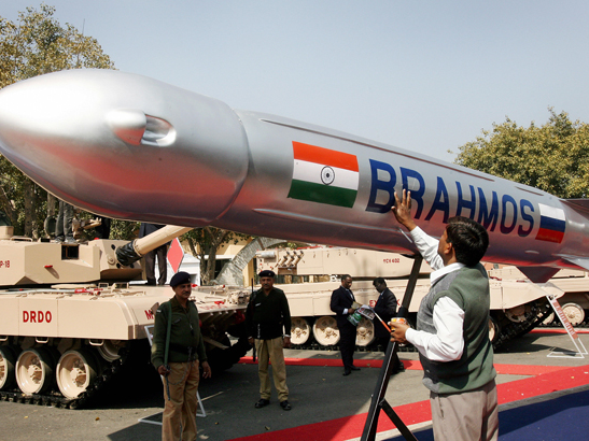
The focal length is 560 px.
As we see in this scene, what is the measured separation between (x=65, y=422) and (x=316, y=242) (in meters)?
4.47

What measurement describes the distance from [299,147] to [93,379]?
522 cm

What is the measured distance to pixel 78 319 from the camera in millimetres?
7169

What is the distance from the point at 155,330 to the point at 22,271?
15.2 ft

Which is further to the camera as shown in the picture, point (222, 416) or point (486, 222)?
point (222, 416)

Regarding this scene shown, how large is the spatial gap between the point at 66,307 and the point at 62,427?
155 cm

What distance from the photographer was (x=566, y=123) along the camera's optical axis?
27.6 meters

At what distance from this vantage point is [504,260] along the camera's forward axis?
5.33 metres

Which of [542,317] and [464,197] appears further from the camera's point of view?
[542,317]

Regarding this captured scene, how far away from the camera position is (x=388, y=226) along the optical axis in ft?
13.4

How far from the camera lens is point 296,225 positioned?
12.1 feet

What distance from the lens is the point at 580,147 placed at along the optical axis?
2443 centimetres

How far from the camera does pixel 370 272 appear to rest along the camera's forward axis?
13.5m

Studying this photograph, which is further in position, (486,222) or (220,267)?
(220,267)

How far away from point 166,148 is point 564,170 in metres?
24.6

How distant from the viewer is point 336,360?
10.7m

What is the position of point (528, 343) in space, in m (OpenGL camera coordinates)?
(5.04, -2.66, -11.97)

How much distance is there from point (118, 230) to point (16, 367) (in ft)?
48.6

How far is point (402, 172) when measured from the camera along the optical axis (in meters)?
4.10

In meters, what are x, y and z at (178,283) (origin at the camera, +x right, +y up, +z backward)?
(-1.06, -0.57, -5.10)

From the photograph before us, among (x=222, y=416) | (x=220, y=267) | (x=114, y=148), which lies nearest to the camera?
(x=114, y=148)

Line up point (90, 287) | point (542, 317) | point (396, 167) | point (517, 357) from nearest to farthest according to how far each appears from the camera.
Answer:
1. point (396, 167)
2. point (90, 287)
3. point (517, 357)
4. point (542, 317)

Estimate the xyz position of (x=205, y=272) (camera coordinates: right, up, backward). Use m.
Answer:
(-4.22, -2.46, -26.46)
